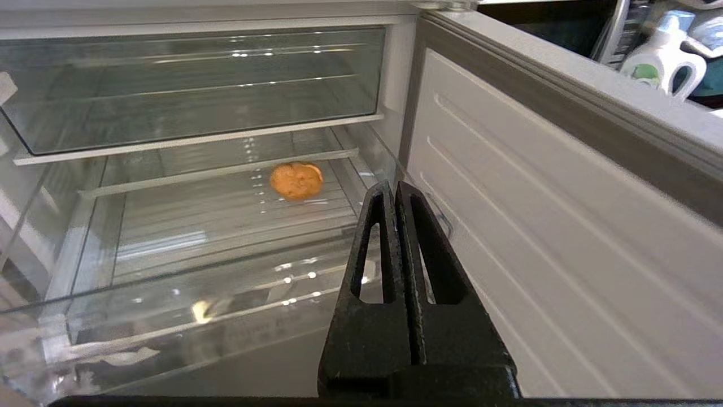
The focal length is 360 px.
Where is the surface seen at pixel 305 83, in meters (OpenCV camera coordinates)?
(-0.085, -0.175, 0.527)

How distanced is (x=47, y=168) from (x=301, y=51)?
372 mm

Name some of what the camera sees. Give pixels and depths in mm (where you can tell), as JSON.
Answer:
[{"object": "fridge door", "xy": [536, 198], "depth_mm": 322}, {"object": "fridge drawer", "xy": [170, 271]}]

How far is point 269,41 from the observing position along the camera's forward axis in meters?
0.467

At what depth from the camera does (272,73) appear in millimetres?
498

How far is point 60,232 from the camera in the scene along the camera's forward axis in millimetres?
520

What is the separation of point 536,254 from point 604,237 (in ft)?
0.239

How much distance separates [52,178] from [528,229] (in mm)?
599

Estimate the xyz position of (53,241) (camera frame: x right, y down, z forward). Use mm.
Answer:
(-439, 52, 508)

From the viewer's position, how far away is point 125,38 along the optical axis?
1.308 feet

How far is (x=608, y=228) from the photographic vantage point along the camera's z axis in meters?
0.261

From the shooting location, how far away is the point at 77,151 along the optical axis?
0.455 m

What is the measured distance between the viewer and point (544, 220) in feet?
1.041

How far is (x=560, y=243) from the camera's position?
0.305 meters
